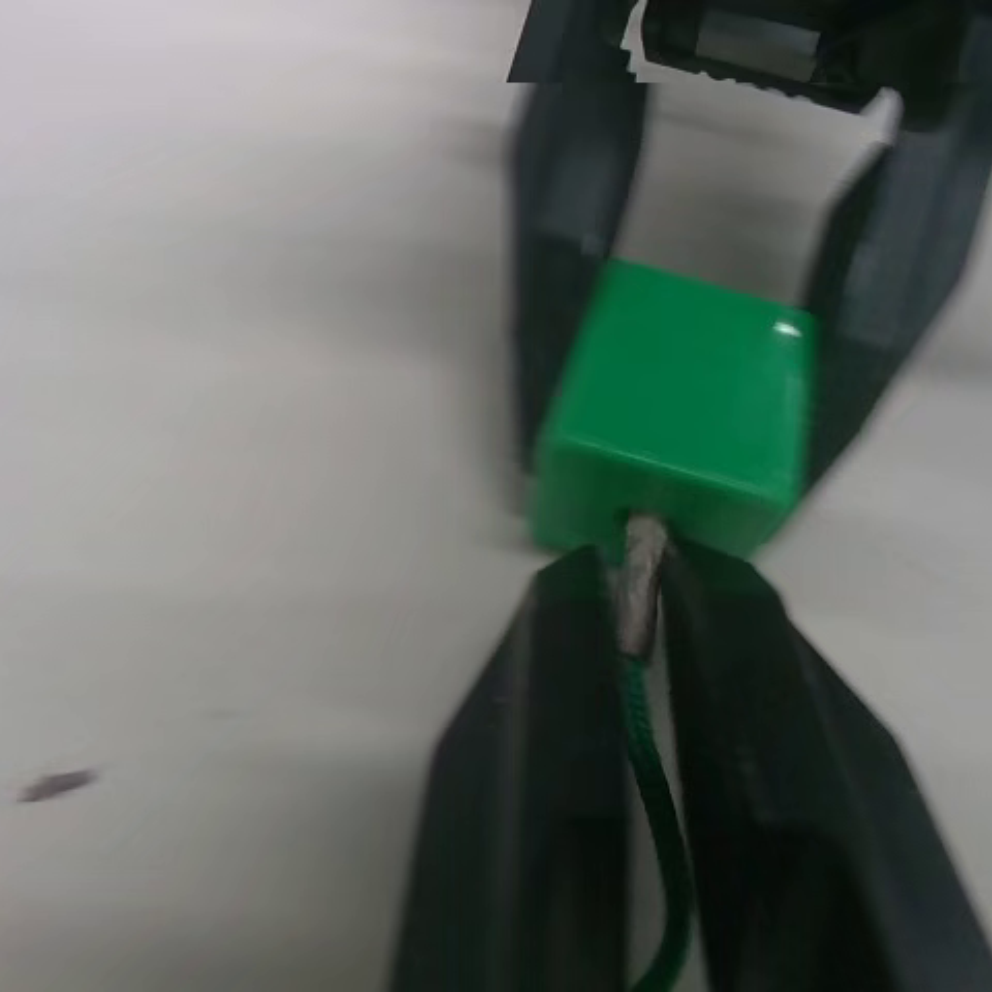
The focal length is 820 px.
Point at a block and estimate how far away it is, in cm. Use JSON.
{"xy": [678, 414], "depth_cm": 9.9}
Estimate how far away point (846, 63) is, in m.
0.114
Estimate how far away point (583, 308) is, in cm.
10.5
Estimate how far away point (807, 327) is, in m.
0.108
